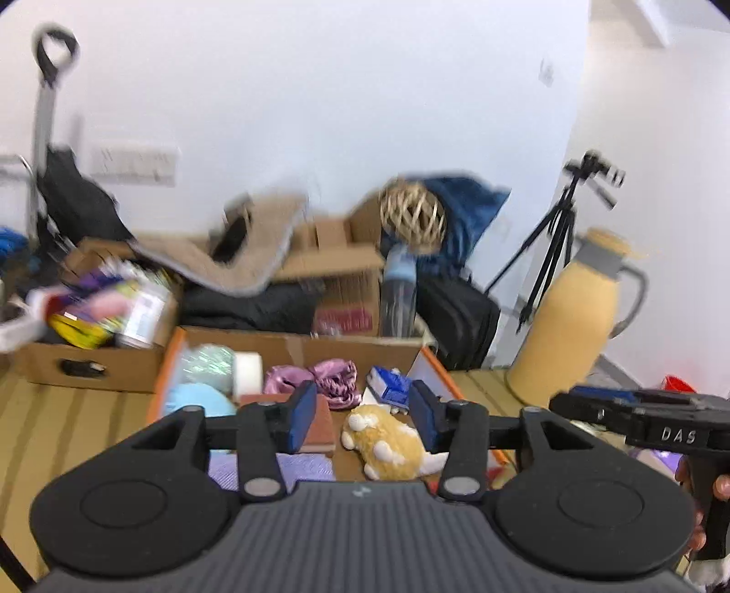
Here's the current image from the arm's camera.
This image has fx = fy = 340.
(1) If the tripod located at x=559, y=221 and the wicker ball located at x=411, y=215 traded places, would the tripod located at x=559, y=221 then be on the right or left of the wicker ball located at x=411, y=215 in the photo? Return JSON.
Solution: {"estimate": "left"}
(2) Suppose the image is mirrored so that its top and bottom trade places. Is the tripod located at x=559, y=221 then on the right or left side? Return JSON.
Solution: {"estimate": "right"}
